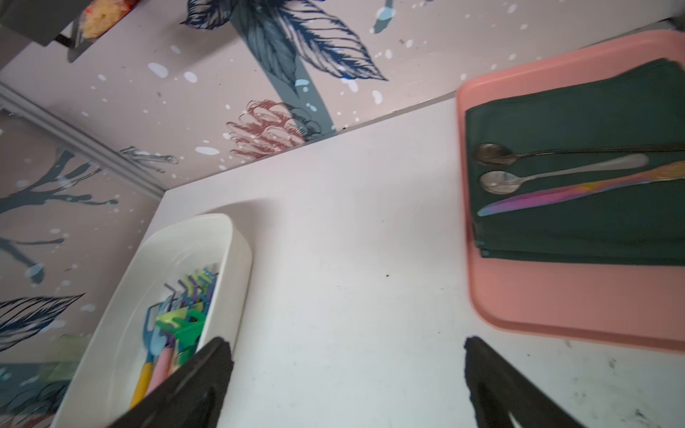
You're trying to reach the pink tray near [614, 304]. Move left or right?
Right, that's it.
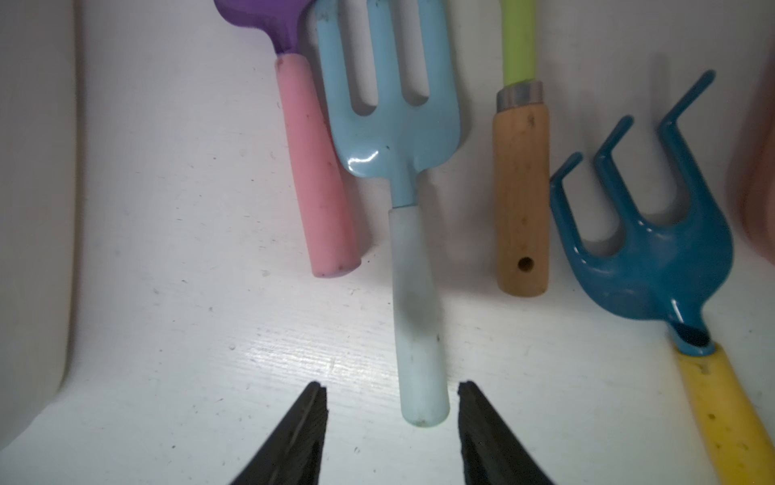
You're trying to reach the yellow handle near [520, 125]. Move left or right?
Right, that's it.
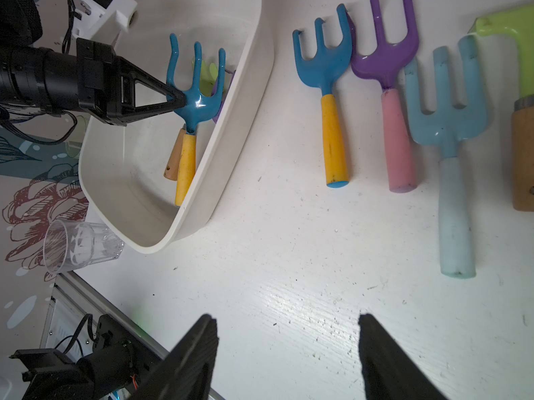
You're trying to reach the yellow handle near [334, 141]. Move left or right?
Right, that's it.
